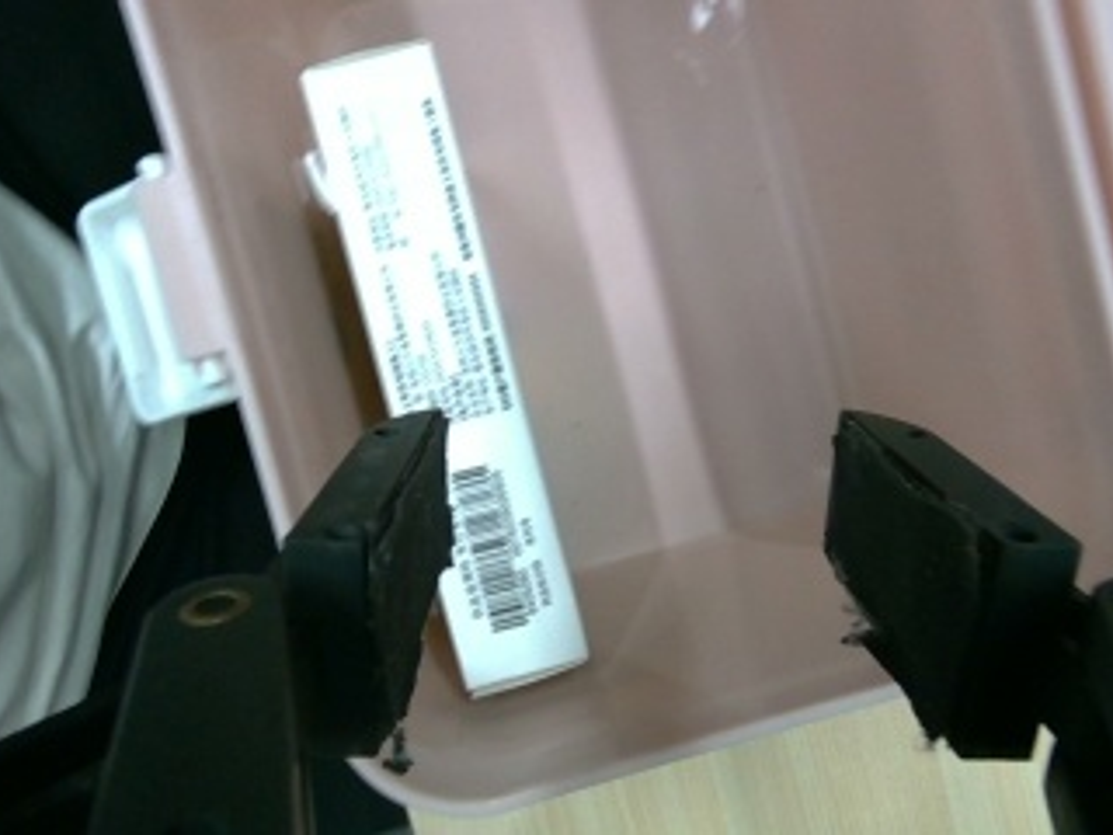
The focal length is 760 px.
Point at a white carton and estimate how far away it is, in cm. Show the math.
Pixel: (436, 328)
Edges: (359, 53), (523, 682)
Size in the image = √((523 − 359)² + (682 − 53)²) = 650 px
Actual size ≈ 14.1 cm
Depth = focal length × actual size ÷ size in the image = 760 × 14.1 ÷ 650 = 16.5 cm
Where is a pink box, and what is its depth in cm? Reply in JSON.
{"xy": [707, 575], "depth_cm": 22.3}
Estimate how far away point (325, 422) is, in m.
0.162
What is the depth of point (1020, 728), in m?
0.073
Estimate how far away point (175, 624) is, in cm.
6.4
